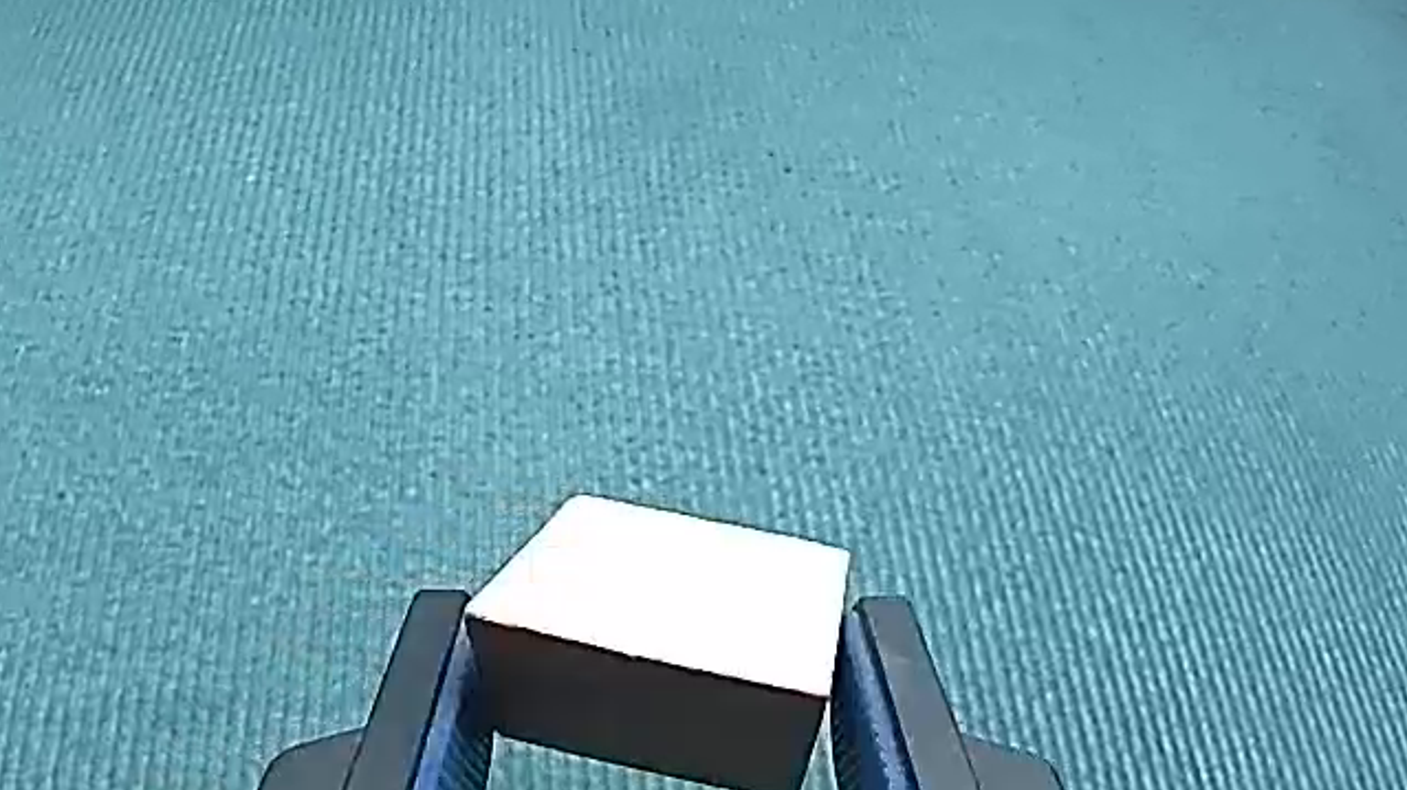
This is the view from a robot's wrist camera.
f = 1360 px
the small wooden cube at (644, 639) measured width: 3.1 cm
the small wooden cube at (644, 639) observed depth: 10.9 cm
